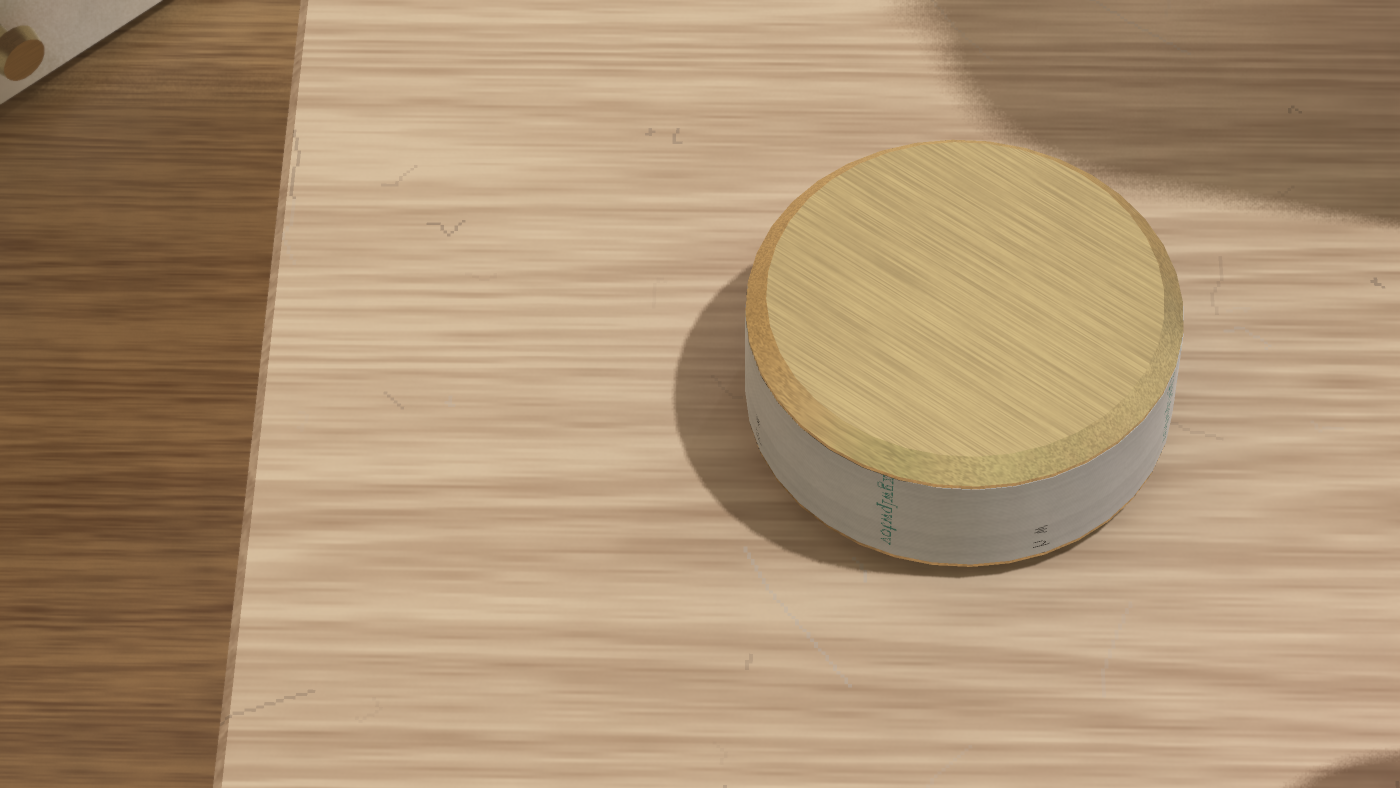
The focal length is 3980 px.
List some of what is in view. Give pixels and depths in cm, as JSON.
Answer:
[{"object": "can", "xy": [962, 352], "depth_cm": 76.1}]

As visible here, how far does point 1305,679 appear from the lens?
0.758 metres

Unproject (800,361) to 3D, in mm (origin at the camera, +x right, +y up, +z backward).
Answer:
(19, 6, -760)

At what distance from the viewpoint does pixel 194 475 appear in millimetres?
1843

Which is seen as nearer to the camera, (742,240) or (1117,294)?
(1117,294)

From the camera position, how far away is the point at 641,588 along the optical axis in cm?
77.2

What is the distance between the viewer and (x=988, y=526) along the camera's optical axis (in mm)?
759

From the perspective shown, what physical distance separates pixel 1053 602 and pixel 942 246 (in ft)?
0.238

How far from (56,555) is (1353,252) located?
109.1 centimetres

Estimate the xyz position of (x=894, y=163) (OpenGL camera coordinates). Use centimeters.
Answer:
(3.9, 4.6, -78.9)

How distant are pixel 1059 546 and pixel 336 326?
0.155 m

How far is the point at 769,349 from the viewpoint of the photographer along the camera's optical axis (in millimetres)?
764

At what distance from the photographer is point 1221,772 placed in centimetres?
74.6

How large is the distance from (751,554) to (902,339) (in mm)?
52

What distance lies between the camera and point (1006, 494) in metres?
0.751

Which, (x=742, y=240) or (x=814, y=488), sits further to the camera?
(x=742, y=240)

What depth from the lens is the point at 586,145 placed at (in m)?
0.839

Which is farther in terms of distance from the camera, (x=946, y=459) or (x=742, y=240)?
(x=742, y=240)
